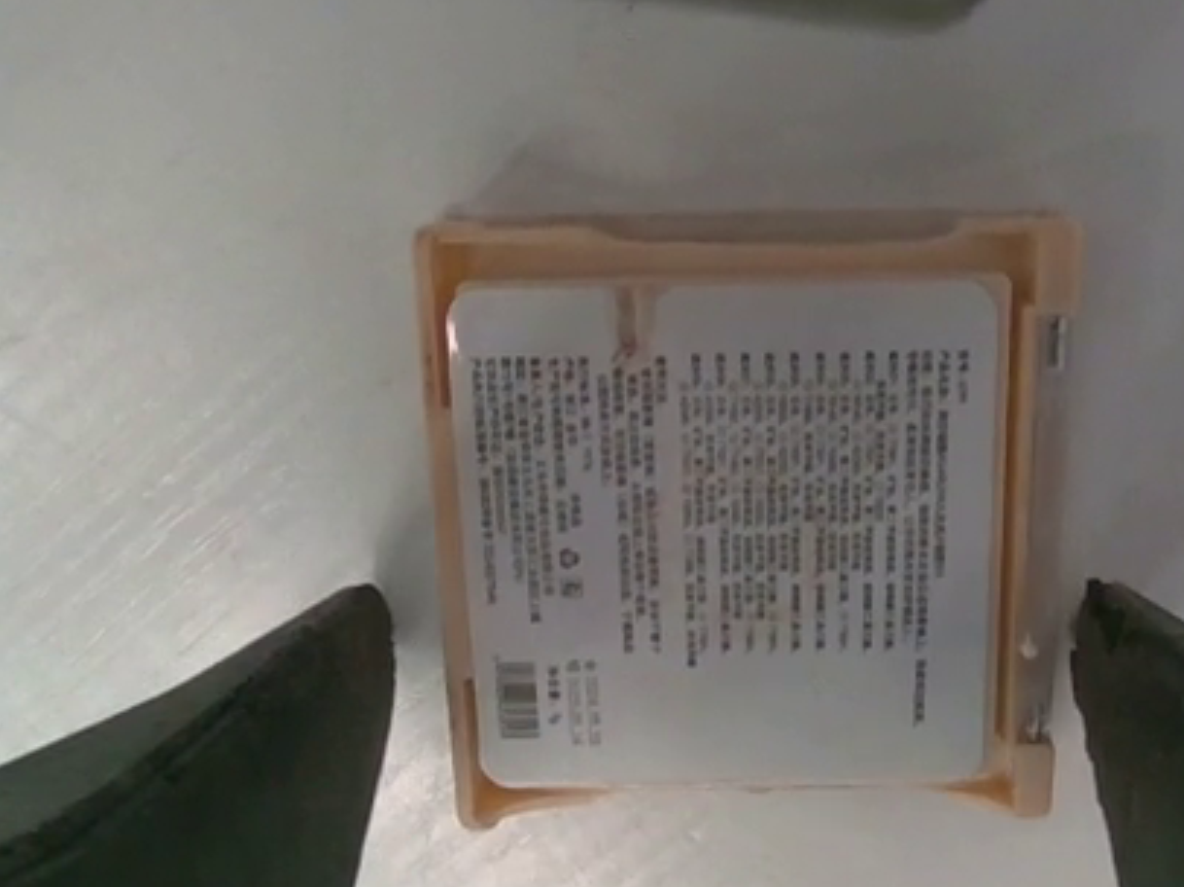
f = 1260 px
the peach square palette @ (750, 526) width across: 3 inches
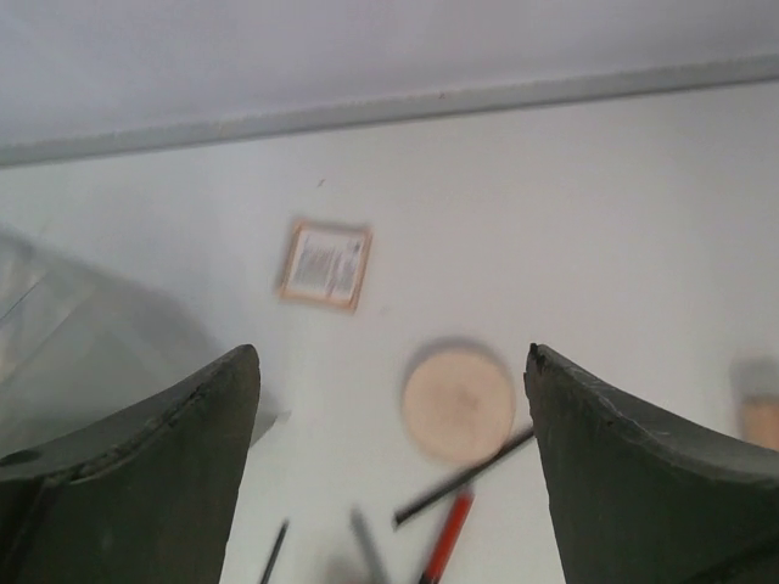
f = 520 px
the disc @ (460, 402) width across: 3 inches
